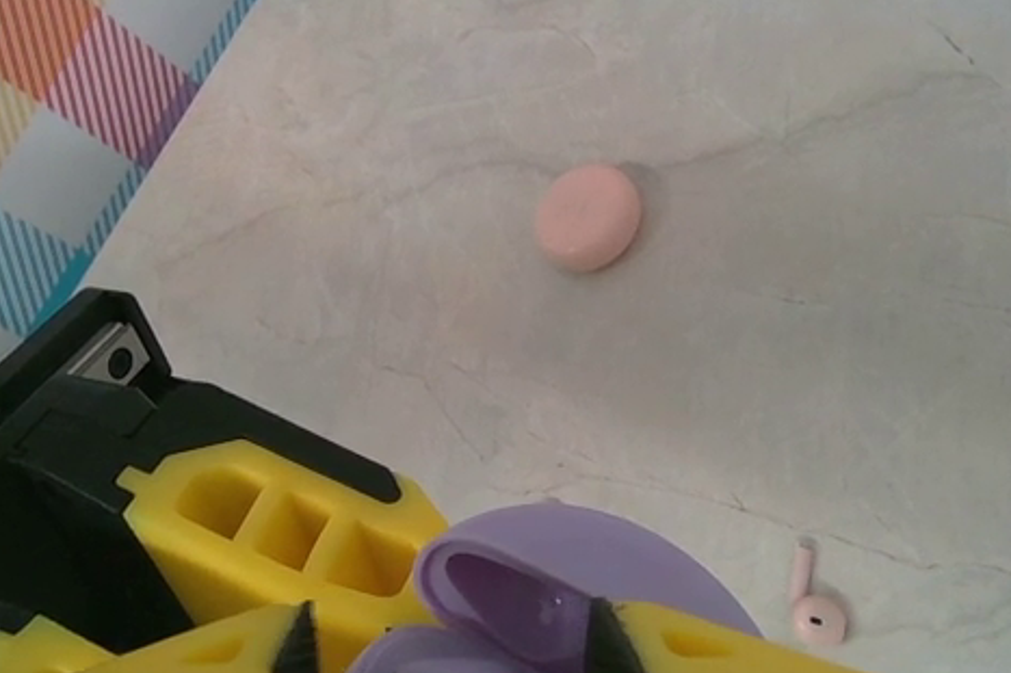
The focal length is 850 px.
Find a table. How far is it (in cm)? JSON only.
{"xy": [882, 46], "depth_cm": 33.7}
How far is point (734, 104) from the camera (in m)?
0.368
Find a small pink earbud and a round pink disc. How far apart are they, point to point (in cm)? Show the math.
Small pink earbud: pixel (815, 617), depth ≈ 26.5 cm
Round pink disc: pixel (589, 219), depth ≈ 36.7 cm
Gap across the image ≈ 14.7 cm
Depth gap = 36.7 - 26.5 = 10.2 cm
Straight-line distance = sqrt(gap across the image^2 + depth gap^2) = sqrt(14.7^2 + 10.2^2) = 17.9 cm
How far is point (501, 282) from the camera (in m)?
0.406
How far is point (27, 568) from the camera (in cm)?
12.5
